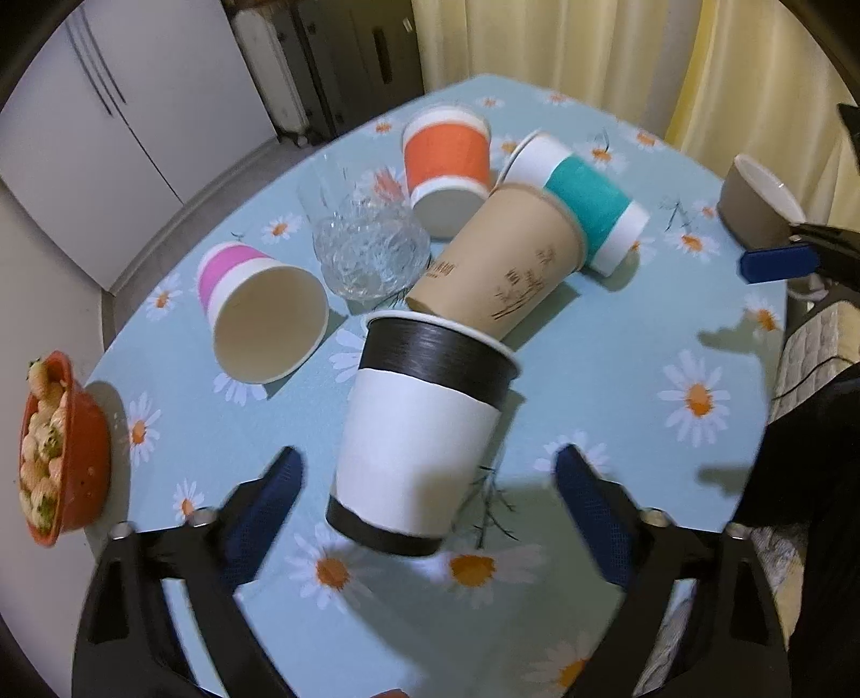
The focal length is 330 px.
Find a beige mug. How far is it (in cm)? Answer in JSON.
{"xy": [524, 241], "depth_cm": 15.0}
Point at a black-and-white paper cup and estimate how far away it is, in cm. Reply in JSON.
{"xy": [431, 381], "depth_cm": 11.8}
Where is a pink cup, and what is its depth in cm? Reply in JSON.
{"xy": [267, 308], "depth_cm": 16.2}
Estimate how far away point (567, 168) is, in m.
0.165
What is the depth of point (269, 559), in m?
0.153
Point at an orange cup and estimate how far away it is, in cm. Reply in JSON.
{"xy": [446, 142], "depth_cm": 19.2}
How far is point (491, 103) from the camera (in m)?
0.326
